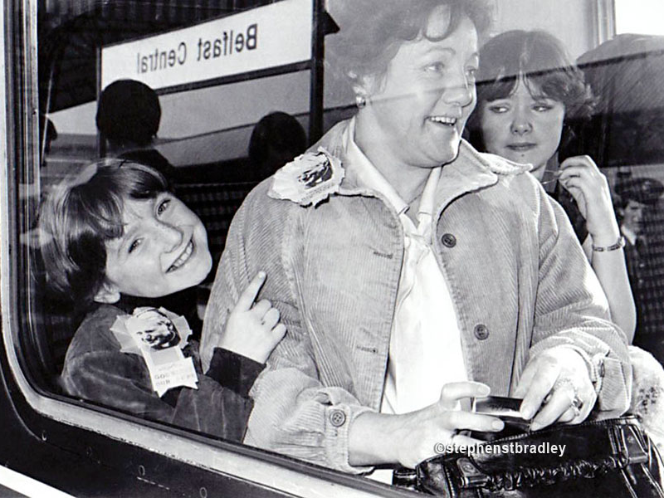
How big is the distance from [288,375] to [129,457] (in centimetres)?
51

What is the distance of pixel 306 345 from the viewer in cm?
190

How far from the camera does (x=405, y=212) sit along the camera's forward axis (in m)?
1.77

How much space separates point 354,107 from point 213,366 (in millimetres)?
664

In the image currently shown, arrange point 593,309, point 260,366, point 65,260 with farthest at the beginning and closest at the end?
point 65,260 → point 260,366 → point 593,309

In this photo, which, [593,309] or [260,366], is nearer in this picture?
[593,309]

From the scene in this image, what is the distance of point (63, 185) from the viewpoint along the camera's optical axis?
8.15 feet

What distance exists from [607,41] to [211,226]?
39.2 inches

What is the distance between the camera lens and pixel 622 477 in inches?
58.5

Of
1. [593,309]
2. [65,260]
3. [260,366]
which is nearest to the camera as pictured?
[593,309]

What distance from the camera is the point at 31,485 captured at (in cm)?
242

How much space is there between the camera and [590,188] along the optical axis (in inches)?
58.9

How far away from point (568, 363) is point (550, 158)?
350mm

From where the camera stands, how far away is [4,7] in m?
2.51

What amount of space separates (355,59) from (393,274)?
0.40 meters

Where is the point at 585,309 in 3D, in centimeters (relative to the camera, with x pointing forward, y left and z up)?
(162, -43, -10)

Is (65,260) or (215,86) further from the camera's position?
(65,260)

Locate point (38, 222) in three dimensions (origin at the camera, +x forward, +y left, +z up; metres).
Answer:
(2.50, 0.77, 0.07)

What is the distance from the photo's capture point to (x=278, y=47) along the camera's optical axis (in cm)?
188

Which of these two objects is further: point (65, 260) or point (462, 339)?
point (65, 260)

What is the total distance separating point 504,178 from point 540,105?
0.20m

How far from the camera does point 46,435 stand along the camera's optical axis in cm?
244

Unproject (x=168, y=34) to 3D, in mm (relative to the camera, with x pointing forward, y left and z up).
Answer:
(2170, 371, 488)
